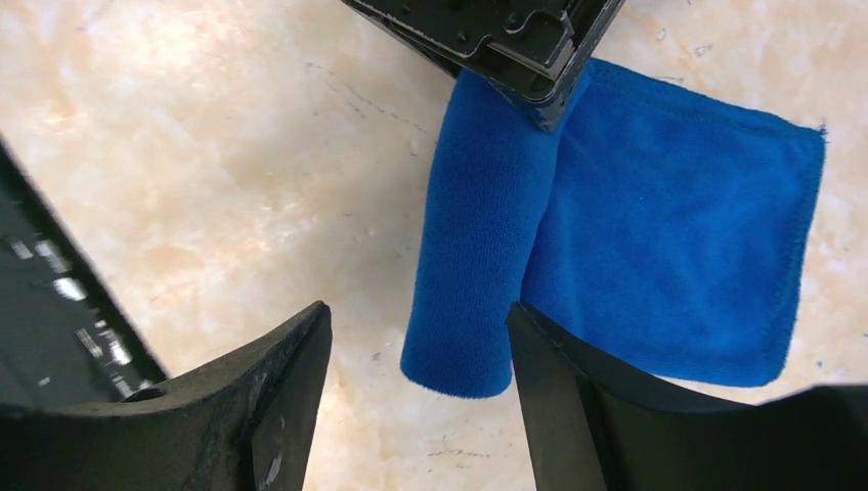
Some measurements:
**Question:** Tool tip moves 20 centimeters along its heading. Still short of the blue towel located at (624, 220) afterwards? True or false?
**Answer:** False.

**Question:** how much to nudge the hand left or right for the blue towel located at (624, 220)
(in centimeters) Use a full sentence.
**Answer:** To line the gripper up with the blue towel located at (624, 220), it needs to move 9.7 centimeters to the right.

